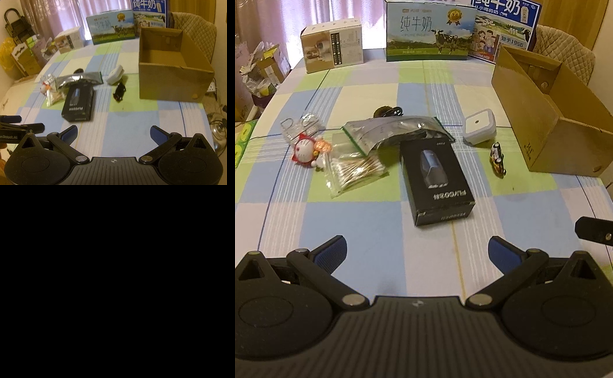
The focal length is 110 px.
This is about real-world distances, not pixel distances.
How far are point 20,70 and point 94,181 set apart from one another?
5.570 feet

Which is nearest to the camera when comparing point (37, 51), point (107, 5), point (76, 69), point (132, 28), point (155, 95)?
point (155, 95)

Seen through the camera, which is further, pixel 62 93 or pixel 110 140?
pixel 62 93

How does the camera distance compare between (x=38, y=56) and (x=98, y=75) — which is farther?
(x=38, y=56)

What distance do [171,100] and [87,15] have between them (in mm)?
1582

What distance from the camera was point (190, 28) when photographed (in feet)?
1.747

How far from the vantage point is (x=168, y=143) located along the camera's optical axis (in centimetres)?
6.9

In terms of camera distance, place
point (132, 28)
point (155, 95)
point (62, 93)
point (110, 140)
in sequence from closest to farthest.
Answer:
1. point (110, 140)
2. point (155, 95)
3. point (62, 93)
4. point (132, 28)

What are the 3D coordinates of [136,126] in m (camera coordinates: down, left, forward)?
(0.089, -0.061, 0.280)

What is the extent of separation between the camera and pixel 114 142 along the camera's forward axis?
0.856 ft

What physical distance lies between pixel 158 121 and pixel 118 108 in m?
0.123

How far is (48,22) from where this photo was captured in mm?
1299

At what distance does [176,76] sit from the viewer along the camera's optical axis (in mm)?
243

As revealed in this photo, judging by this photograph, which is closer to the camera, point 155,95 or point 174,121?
point 174,121

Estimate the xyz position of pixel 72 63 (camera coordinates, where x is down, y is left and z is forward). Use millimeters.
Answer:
(-160, 226, 572)

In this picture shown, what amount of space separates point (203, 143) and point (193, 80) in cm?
23.1

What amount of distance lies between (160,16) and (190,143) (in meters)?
0.655

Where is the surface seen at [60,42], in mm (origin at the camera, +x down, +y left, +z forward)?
(-339, 350, 631)

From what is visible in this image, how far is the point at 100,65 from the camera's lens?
0.502 meters

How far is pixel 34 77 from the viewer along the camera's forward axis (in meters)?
1.132

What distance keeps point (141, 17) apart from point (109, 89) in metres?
0.512

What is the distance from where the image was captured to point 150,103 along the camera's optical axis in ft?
1.058

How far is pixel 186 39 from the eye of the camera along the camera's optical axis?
370mm
